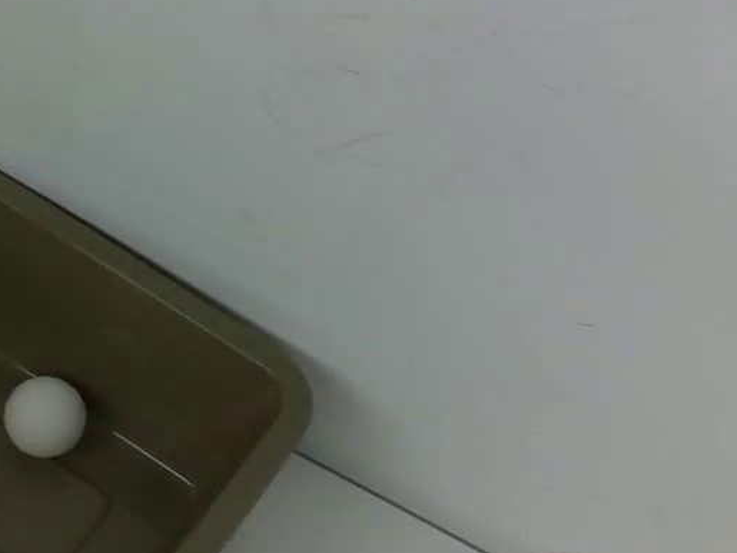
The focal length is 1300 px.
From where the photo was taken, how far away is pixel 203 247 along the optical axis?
2.082 ft

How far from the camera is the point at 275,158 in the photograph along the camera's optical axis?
1.907ft

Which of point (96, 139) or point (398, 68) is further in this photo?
point (96, 139)

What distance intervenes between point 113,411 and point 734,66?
1.156 feet

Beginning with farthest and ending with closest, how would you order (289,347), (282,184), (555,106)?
(289,347) → (282,184) → (555,106)

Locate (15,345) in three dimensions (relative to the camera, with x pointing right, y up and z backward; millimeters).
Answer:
(-188, -37, -674)

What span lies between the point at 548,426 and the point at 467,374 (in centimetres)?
4.5

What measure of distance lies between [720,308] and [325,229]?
172 mm

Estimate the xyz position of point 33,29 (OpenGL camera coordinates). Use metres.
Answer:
(-0.153, 0.113, -0.585)

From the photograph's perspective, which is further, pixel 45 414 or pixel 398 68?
pixel 45 414

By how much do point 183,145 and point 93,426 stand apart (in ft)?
0.54

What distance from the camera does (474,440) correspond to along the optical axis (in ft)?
2.13

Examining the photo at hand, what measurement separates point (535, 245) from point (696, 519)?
166mm

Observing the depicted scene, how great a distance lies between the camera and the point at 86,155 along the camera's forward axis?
625 millimetres

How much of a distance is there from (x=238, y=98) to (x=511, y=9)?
0.13 m

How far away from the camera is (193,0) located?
1.788ft

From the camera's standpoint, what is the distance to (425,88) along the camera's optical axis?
1.743 feet

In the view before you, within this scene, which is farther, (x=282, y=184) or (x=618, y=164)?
(x=282, y=184)

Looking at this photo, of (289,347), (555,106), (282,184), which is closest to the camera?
(555,106)

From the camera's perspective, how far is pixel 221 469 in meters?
0.64

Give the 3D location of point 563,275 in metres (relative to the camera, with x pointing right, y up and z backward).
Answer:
(0.082, 0.000, -0.567)

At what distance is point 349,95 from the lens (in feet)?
1.79

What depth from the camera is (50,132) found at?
0.62 m
